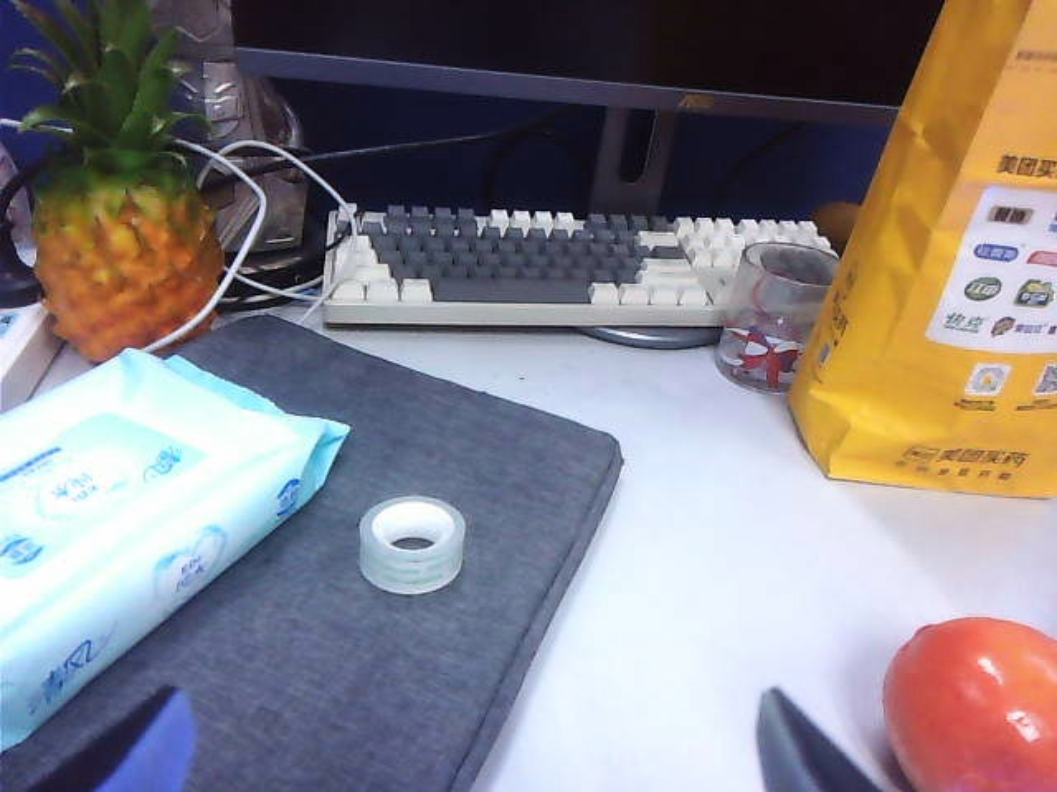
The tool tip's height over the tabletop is 8 inches.
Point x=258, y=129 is 5 inches above the tabletop.
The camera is 11 inches above the tabletop.
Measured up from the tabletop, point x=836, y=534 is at 0 inches.
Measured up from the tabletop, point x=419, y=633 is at 1 inch.
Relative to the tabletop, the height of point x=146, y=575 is 2 inches.
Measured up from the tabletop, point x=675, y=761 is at 0 inches.
